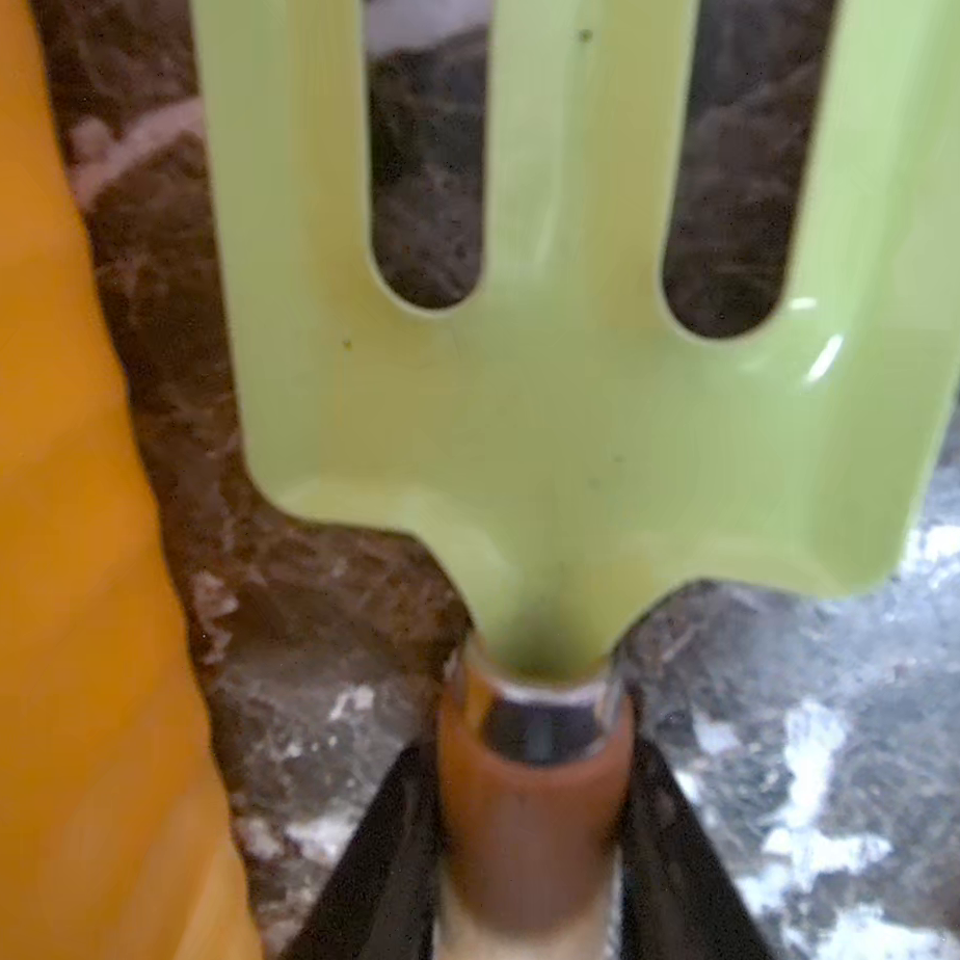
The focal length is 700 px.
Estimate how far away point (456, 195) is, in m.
0.072
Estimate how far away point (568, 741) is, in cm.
7.5
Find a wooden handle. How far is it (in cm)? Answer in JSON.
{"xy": [527, 821], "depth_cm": 7.5}
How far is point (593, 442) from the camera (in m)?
0.076
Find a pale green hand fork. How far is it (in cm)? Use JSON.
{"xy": [603, 457], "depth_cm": 7.7}
